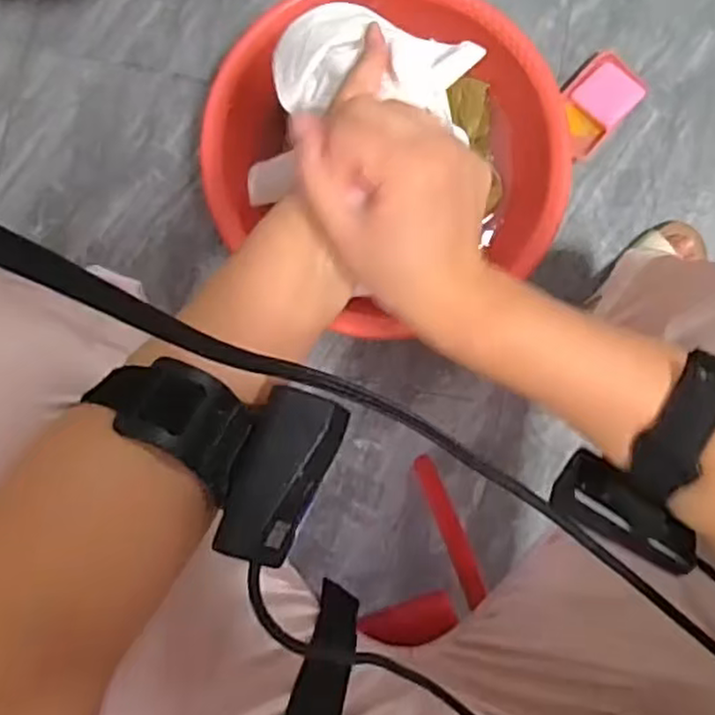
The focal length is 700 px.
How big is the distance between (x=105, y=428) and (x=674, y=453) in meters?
0.244

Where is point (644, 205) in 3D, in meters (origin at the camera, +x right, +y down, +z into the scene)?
(0.361, -0.192, 0.831)

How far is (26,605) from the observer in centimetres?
26.3

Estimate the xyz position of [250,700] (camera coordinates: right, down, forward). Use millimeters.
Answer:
(-56, 181, 422)

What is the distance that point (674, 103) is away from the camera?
2.677 feet

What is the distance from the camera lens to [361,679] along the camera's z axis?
19.00 inches

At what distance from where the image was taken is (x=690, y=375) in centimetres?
30.2

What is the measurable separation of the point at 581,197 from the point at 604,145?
0.230 feet

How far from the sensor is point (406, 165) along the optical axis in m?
0.291

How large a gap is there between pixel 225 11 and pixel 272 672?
2.343 ft

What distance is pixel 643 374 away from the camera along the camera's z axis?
31.4cm

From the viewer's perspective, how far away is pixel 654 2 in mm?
802

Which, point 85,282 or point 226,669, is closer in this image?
point 85,282

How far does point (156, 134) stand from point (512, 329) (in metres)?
0.632

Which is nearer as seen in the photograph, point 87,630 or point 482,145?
point 87,630

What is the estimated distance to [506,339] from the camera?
325 mm

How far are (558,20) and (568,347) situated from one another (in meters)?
0.647

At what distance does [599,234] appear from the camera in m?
0.827

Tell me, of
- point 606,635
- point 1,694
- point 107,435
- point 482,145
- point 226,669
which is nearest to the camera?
point 1,694

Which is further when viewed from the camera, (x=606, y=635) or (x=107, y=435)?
(x=606, y=635)

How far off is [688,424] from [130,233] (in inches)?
26.88

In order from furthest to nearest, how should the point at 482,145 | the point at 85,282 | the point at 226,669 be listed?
the point at 482,145 > the point at 226,669 > the point at 85,282

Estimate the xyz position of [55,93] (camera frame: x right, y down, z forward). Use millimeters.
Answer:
(-353, -312, 799)
